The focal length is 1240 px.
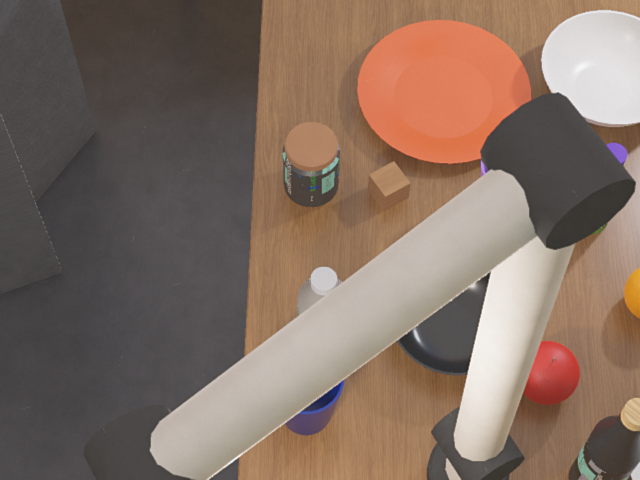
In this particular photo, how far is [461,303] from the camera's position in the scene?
5.170 ft

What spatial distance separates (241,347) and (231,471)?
25.3cm

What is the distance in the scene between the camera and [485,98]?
5.657ft

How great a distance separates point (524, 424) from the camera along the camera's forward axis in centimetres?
150.5

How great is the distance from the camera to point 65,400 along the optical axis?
2.405 meters

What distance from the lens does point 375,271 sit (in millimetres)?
855

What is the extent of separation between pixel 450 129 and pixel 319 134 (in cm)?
21.9

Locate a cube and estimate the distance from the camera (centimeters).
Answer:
(388,186), 161.5 centimeters

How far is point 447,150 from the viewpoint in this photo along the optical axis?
5.490ft

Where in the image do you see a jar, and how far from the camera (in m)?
[311, 164], 1.553 m

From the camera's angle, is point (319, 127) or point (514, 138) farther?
point (319, 127)

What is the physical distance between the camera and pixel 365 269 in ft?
2.837

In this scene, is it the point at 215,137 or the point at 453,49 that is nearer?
the point at 453,49

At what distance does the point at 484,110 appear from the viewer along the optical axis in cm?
171.5

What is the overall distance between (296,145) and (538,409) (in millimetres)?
443

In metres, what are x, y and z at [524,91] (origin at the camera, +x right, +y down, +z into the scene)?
(0.282, -0.205, 1.712)

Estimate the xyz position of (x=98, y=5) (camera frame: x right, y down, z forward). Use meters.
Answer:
(-0.510, -0.540, 2.859)

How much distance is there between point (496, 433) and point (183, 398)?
48.94 inches

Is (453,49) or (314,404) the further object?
(453,49)
